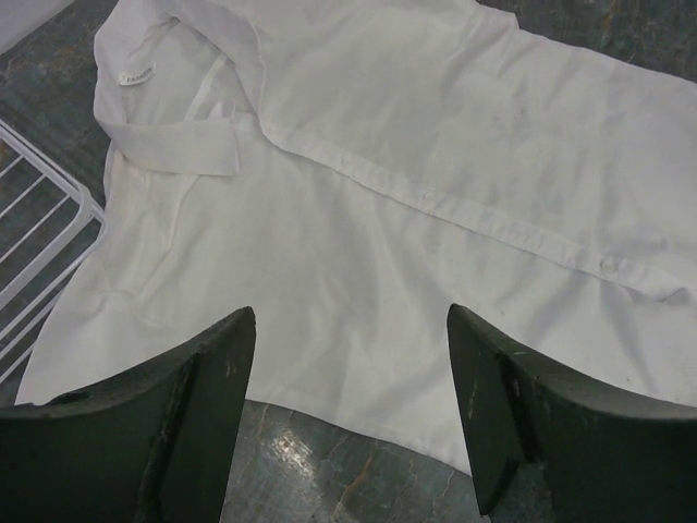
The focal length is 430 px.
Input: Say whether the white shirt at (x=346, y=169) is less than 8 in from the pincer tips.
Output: No
